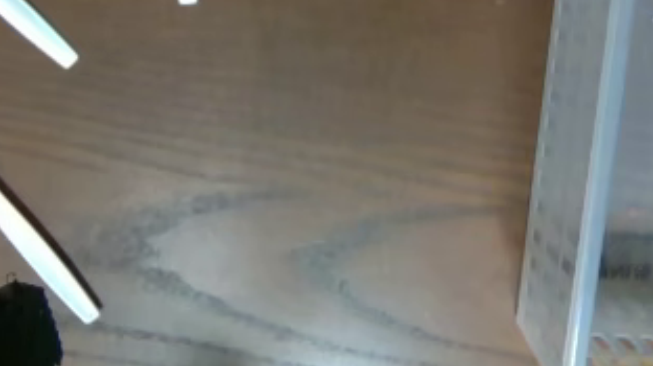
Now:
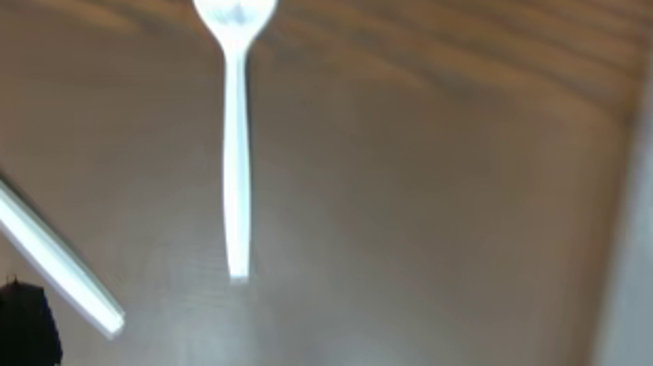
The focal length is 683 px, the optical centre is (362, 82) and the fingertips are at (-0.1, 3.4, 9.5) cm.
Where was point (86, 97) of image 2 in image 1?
out of view
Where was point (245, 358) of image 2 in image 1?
[201, 81]
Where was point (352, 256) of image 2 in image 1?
out of view
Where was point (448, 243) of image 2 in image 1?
out of view
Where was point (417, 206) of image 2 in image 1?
out of view
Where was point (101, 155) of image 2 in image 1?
out of view
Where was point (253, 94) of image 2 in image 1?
out of view
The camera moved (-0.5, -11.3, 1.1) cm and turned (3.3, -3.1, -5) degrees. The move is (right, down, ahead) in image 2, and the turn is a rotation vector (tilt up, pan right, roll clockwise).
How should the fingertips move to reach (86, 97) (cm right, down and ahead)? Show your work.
In image 1: out of view, so can't triangulate
Depth by eye ~ 29.9 cm
Right of the camera = (x - centre x) * depth / focal length = (86 - 362) * 29.9 / 683 = -12.1 cm
Down from the camera = (y - centre y) * depth / focal length = (97 - 82) * 29.9 / 683 = 0.7 cm
Offset = (right, down, depth) - fingertips = (-12.1, 0.7, 29.9) - (-0.1, 3.4, 9.5) = (-12.0, -2.7, 20.4) cm
Would closing now pinch that exact spot? no
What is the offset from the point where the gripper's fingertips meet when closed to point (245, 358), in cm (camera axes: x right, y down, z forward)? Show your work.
In image 1: (201, 81)
Lens distortion: small
With the camera's turn undone = (201, 81) rotated by (-3.3, 3.1, 5) degrees = (238, 108)
Disparity in y = 108 - 358 = -250 px
Pixels from centre = 108 - 82 = 26 px
Depth = (focal length * move down - pixels from centre * move ahead) / disparity = (683 * (-11.3) - 26 * 1.1) / (-250) = (-7717.9 - 28.6) / (-250) = -7746.5 / (-250) = 31.0 cm
Right of the camera = (x - centre x) * depth / focal length = (245 - 362) * 31.0 / 683 = -5.3 cm
Down from the camera = (y - centre y) * depth / focal length = (358 - 82) * 31.0 / 683 = 12.5 cm
Offset = (right, down, depth) - fingertips = (-5.3, 12.5, 31.0) - (-0.1, 3.4, 9.5) = (-5.2, 9.1, 21.5) cm
Would closing now pinch that exact spot? no
